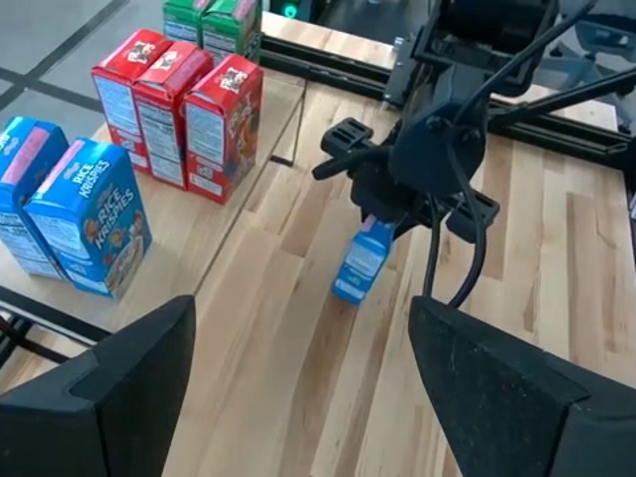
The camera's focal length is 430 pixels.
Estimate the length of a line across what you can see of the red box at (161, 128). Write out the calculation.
Physical size ≈ 13.0 cm
Edges: (152, 174), (179, 43)
Size in pixels = √((179 - 152)² + (174 - 43)²) = 134 px
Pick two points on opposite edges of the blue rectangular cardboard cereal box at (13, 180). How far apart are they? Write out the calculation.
Physical size ≈ 10.8 cm
Edges: (11, 252), (15, 117)
Size in pixels = √((15 - 11)² + (252 - 117)²) = 135 px
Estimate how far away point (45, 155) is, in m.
0.319
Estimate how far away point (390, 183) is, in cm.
37.8
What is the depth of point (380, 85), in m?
0.794
